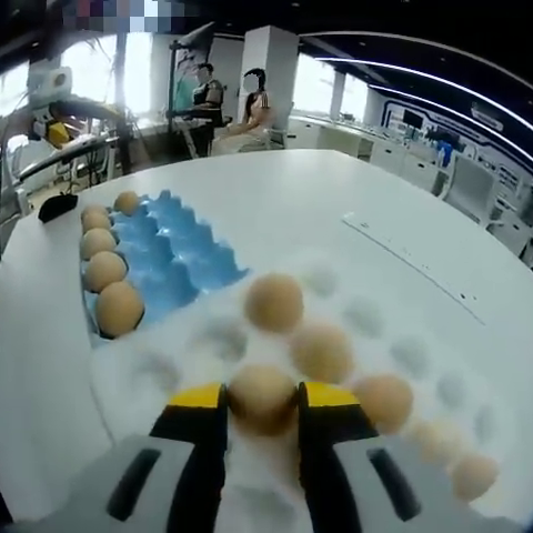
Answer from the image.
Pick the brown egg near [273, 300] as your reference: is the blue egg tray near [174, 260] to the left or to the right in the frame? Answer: left
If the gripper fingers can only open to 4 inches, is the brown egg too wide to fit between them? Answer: no
